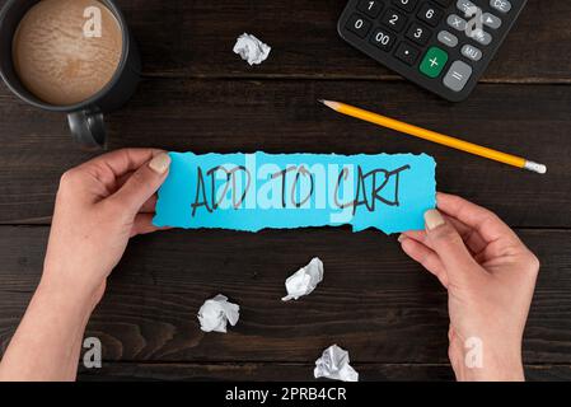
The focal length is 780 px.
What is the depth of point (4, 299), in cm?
61.4
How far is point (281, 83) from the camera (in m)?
0.616
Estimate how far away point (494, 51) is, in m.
0.605
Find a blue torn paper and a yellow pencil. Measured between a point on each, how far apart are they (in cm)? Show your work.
Blue torn paper: at (298, 191), depth ≈ 61.5 cm
Yellow pencil: at (436, 136), depth ≈ 60.7 cm
Offset in the image plane ≈ 11.6 cm
Depth offset = 61.5 − 60.7 = 0.8 cm
Straight-line distance = √(offset in the image plane² + depth offset²) = √(11.6² + 0.8²) = 11.6 cm
